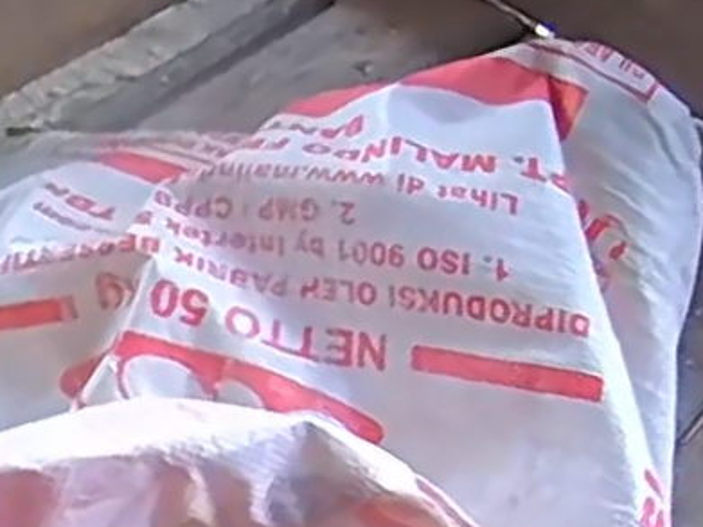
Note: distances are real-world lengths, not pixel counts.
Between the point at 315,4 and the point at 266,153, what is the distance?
44.2cm

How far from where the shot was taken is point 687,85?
96.3 centimetres

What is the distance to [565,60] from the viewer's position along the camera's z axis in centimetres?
69.5

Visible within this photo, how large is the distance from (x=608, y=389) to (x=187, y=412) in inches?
8.20

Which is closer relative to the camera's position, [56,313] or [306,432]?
[306,432]

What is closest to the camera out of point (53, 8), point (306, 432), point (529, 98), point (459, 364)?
point (306, 432)

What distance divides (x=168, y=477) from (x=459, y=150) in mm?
284

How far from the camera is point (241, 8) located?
3.522 feet

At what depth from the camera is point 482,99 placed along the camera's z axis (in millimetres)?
696

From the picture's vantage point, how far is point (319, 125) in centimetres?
71.6

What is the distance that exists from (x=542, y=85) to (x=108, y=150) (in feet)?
1.066

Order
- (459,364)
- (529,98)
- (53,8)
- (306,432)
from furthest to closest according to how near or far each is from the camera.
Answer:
1. (53,8)
2. (529,98)
3. (459,364)
4. (306,432)

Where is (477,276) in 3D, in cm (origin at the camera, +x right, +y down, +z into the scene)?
(6.5, 0.7, 61.5)

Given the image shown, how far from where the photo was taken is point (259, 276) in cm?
66.5

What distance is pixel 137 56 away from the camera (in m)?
1.036

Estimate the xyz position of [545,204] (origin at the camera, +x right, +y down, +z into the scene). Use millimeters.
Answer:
(104, -32, 633)

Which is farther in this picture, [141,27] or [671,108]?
[141,27]

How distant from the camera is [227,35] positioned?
104.8 centimetres

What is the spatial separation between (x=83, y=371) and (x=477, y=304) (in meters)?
0.218

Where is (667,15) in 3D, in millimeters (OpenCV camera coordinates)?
(254, -200, 936)

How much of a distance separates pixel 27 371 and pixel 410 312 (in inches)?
8.38

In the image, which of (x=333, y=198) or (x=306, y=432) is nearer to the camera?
(x=306, y=432)

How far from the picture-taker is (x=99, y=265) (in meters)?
0.654
